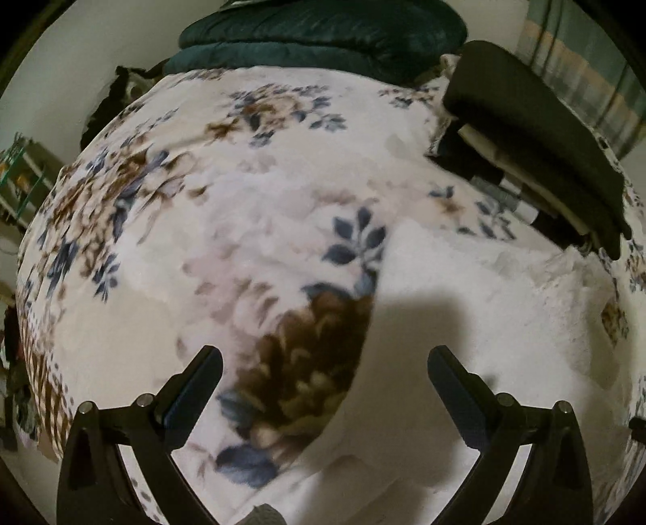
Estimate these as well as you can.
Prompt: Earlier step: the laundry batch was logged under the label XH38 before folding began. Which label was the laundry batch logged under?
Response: XH38

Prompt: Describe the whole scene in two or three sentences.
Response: A wide-angle view shows a bed with a flower-patterned cover, with a fluffy white cloth spread over its near right side. A stack of folded dark fabric sits at the upper right and a dark green puffy item lies at the far edge. Two black gripper fingers reach in from the bottom of the view.

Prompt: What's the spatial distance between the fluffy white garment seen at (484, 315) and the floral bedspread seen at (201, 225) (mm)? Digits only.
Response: 268

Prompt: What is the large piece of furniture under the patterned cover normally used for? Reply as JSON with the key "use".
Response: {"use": "sleeping or resting on"}

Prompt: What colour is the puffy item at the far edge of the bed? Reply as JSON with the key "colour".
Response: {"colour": "dark green"}

